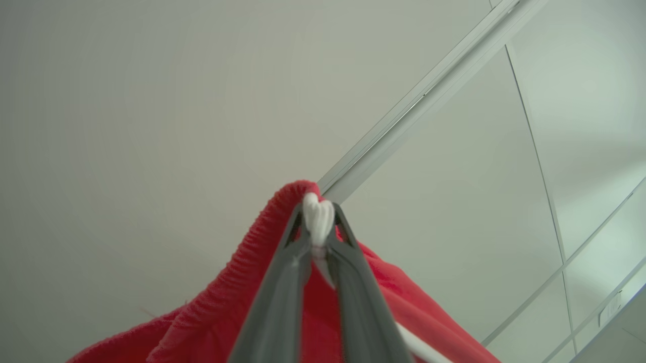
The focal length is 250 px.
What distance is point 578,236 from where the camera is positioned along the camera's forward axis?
966 millimetres

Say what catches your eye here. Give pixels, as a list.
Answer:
- red garment [227,307]

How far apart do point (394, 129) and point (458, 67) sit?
0.548 ft

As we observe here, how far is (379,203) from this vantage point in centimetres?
53.3

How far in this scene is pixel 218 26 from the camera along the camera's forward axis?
0.306 meters

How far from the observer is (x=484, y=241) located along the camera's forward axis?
2.418 feet

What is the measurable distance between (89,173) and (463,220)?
2.543ft

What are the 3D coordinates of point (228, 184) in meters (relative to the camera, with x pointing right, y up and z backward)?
(-0.155, 0.013, -0.399)

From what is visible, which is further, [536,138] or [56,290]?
[536,138]

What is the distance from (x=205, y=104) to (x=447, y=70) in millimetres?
421

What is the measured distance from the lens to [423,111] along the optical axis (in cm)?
47.0

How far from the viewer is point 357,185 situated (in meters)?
0.493

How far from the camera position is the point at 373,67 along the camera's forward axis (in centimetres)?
40.4

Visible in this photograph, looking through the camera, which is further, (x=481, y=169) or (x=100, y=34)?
(x=481, y=169)

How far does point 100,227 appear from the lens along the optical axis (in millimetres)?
351

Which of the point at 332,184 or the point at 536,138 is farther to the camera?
the point at 536,138

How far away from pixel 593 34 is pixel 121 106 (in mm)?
966

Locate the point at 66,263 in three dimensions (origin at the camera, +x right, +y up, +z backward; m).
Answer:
(-0.391, -0.109, -0.353)
